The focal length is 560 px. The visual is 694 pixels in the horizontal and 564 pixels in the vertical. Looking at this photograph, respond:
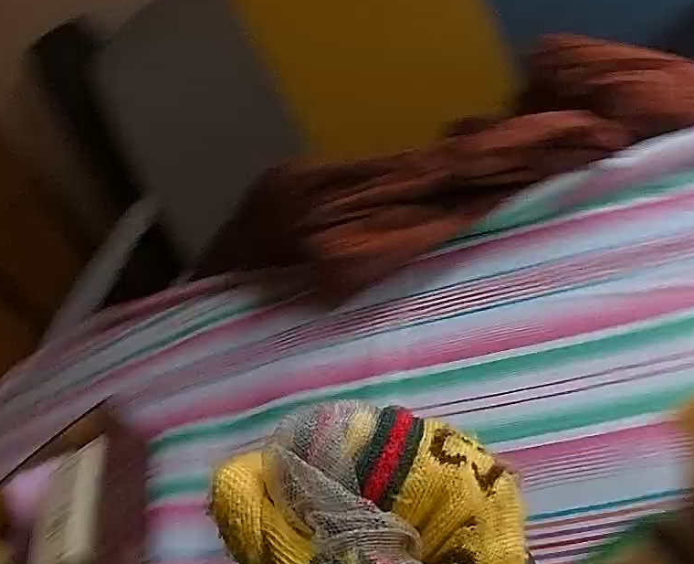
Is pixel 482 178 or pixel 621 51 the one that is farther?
pixel 621 51

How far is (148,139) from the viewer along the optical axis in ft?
3.58

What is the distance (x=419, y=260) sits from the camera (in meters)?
0.42

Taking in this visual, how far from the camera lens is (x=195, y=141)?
1.06 meters

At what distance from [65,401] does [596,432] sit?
566 millimetres

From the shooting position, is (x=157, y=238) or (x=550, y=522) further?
(x=157, y=238)

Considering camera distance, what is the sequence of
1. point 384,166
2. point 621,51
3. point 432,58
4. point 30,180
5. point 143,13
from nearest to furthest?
1. point 384,166
2. point 621,51
3. point 432,58
4. point 143,13
5. point 30,180

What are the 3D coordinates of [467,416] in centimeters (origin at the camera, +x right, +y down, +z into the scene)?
(6.4, 7.1, 29.1)

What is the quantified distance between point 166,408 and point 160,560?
0.15 metres

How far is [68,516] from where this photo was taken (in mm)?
315

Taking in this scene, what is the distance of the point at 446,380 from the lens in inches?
12.53

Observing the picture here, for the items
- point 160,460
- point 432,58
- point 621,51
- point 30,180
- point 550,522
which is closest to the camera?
point 550,522

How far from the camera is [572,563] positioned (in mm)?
201

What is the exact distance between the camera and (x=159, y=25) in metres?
0.98

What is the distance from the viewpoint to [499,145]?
0.41 m

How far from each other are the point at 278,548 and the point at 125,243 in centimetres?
105.5

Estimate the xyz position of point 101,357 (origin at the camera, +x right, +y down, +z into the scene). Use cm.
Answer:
(-28.4, 7.6, 60.7)

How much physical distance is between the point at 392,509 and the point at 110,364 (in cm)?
56.0

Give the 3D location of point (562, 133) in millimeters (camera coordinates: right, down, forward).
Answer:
(157, -118, 394)

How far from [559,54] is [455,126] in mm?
165

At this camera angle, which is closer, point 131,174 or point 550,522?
point 550,522

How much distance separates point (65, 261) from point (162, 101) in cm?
66.1

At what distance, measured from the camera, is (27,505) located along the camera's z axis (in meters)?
0.35
